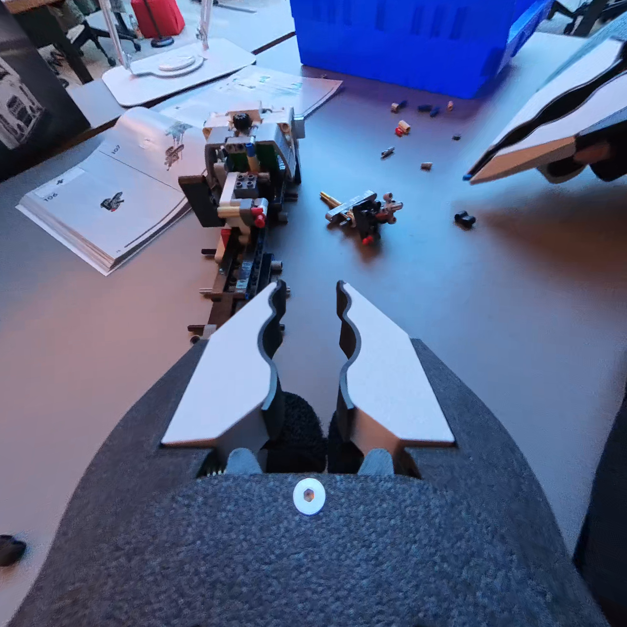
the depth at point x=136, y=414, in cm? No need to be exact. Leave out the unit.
7
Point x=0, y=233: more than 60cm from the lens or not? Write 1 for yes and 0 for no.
0
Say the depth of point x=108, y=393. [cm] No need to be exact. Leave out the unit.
17
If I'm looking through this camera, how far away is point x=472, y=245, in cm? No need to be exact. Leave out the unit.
21
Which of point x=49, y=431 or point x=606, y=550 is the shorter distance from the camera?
point x=606, y=550
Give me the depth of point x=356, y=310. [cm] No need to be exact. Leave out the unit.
11
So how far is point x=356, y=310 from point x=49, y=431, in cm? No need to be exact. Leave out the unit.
21
